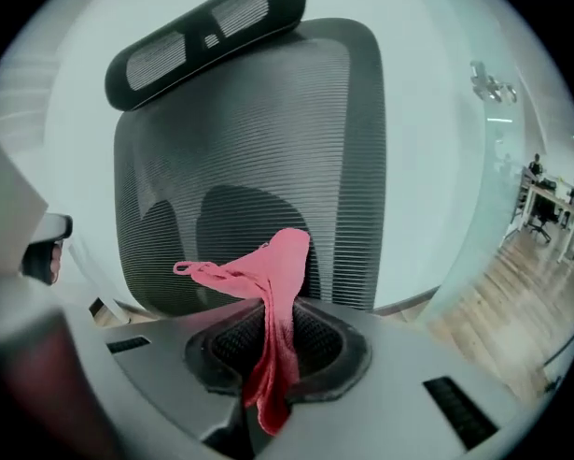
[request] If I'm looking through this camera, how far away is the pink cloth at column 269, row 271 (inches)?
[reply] The pink cloth at column 269, row 271 sits about 4.1 in away.
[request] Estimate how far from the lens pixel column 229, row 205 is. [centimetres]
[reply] Pixel column 229, row 205 sits about 14.4 cm away.
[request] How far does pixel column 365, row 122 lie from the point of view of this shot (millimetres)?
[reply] Looks like 106 mm.
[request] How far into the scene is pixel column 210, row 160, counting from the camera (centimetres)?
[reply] 14.0 cm.
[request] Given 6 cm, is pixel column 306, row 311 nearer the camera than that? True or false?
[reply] false
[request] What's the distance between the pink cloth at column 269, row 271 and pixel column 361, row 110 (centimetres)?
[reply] Straight line: 17.1 cm.
